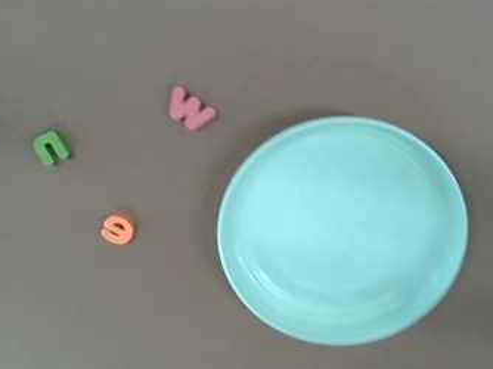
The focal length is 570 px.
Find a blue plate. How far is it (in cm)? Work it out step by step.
Location: (344, 213)
Endpoints: (217, 230), (467, 230)
Apparent size = 467 - 217 = 250 px
Physical size ≈ 19.8 cm
Distance from the camera = focal length · physical size / apparent size = 570 · 19.8 / 250 = 45.1 cm
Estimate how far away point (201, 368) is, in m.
0.539
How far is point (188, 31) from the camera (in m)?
0.424
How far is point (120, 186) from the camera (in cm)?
47.3
